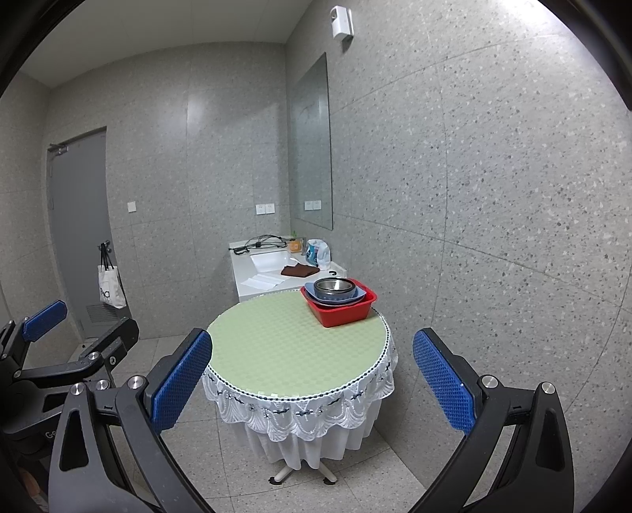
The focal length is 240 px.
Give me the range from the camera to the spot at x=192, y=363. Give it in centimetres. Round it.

approx. 9 cm

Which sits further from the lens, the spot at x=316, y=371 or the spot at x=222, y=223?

the spot at x=222, y=223

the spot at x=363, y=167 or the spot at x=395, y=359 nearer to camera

the spot at x=395, y=359

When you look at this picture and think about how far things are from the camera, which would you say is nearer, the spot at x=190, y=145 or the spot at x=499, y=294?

the spot at x=499, y=294

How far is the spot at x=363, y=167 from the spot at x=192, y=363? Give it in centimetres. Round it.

approx. 109 cm

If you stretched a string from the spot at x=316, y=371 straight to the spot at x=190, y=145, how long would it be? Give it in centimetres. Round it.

approx. 206 cm

